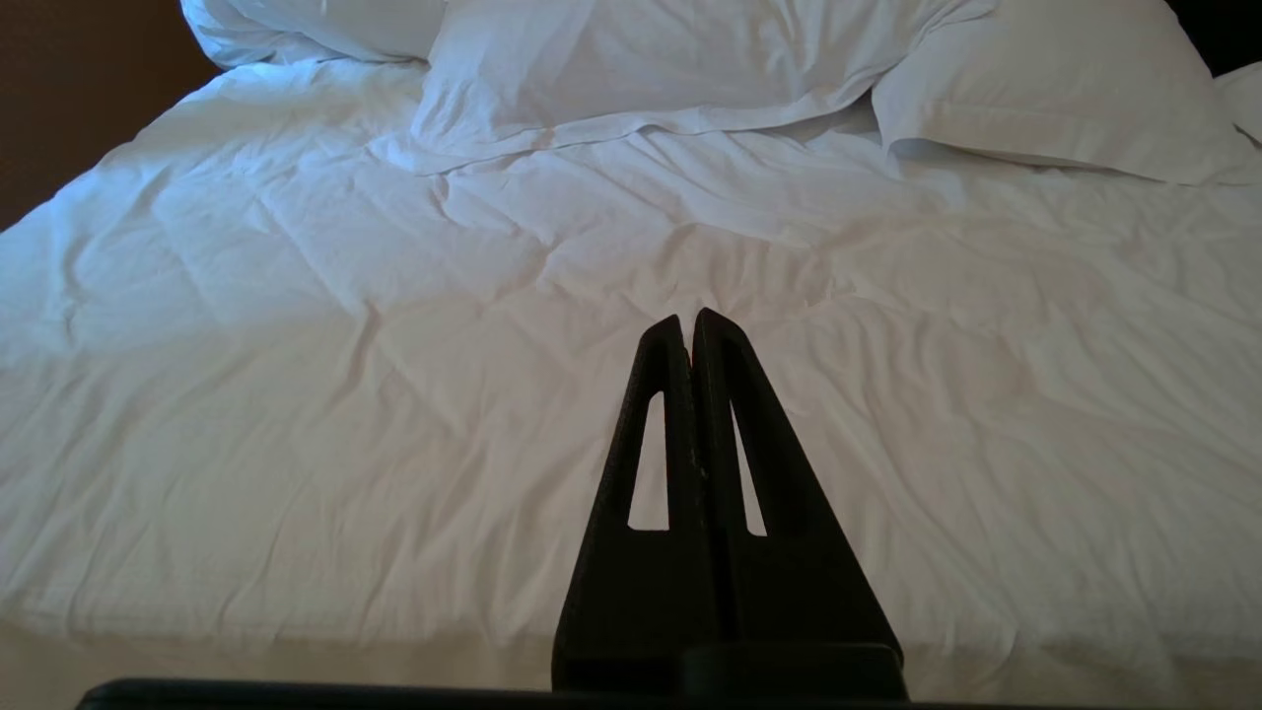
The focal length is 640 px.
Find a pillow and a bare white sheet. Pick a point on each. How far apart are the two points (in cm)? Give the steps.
Pillow: at (1067, 82), depth ≈ 73.5 cm
Bare white sheet: at (317, 333), depth ≈ 59.4 cm
Difference across the image ≈ 86.1 cm
Depth difference = 73.5 - 59.4 = 14.1 cm
Straight-line distance = sqrt(difference across the image^2 + depth difference^2) = sqrt(86.1^2 + 14.1^2) = 87.2 cm
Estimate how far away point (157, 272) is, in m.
0.669
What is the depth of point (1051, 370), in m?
0.537
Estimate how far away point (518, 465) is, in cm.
47.7
